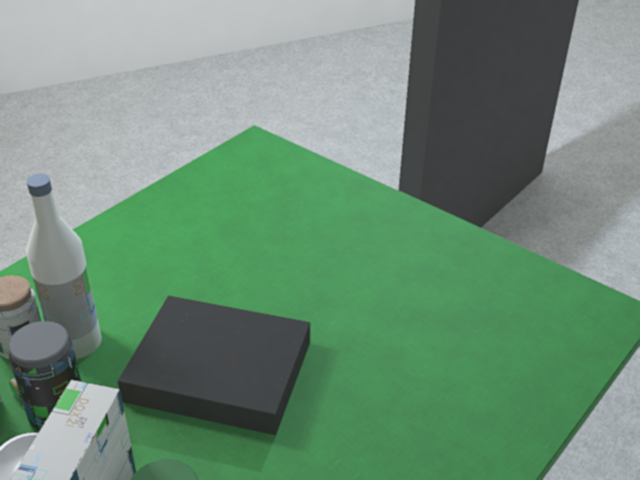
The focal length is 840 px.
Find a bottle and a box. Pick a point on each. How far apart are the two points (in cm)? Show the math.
Bottle: pixel (60, 270), depth: about 116.2 cm
Box: pixel (217, 364), depth: about 120.2 cm
Gap in the image plane: about 25.2 cm
Depth gap = 120.2 - 116.2 = 4.0 cm
Distance = sqrt(gap in the image plane^2 + depth gap^2) = sqrt(25.2^2 + 4.0^2) = 25.5 cm
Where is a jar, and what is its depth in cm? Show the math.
Location: (42, 367)
Opposite edges: (16, 382), (77, 364)
Apparent size = sqrt((77 - 16)^2 + (382 - 364)^2) = 64 px
True size: about 8.0 cm
Distance from the camera = focal length * true size / apparent size = 840 * 8.0 / 64 = 105.0 cm
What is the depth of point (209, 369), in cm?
119.4
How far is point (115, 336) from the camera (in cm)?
130.7
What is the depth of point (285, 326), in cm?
126.4
